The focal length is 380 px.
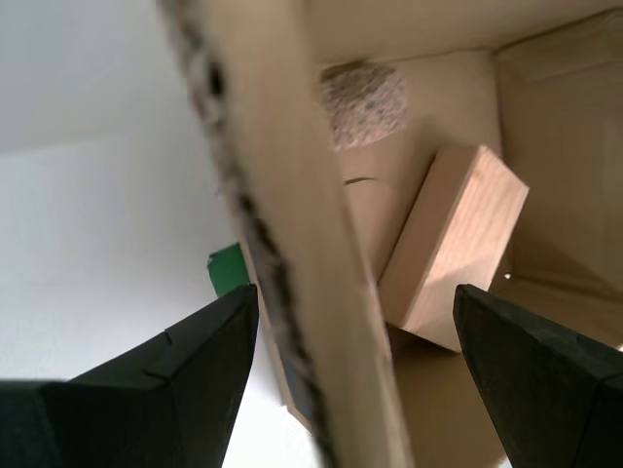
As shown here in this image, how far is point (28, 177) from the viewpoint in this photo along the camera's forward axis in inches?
6.15

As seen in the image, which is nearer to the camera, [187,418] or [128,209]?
[187,418]

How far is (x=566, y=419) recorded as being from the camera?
65 mm

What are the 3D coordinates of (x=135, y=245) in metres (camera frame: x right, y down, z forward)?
(-0.085, 0.003, 0.180)

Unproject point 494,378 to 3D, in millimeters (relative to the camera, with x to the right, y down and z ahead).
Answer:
(40, 31, 85)

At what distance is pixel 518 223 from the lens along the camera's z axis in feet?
1.023

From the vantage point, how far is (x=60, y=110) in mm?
159

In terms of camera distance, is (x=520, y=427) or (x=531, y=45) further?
(x=531, y=45)

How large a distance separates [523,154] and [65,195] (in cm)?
29.7

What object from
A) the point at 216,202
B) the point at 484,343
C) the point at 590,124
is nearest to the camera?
the point at 484,343

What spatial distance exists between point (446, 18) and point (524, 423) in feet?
0.533

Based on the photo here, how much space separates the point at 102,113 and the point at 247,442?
19.0 centimetres

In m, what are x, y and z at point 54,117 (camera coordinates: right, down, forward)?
(-0.109, -0.050, 0.158)

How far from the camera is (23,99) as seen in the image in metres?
0.152

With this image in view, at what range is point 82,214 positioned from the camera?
6.59 inches

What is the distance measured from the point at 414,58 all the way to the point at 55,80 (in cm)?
19.8

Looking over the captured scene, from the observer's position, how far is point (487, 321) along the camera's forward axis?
3.43 inches

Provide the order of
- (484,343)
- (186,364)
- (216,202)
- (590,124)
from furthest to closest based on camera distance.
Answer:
(590,124) > (216,202) > (484,343) > (186,364)

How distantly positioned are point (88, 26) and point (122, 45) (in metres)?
0.013

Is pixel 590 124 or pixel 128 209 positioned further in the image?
pixel 590 124

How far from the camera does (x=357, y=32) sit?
0.160 metres

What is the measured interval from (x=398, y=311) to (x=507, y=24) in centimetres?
17.1

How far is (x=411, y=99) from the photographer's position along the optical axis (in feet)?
0.816
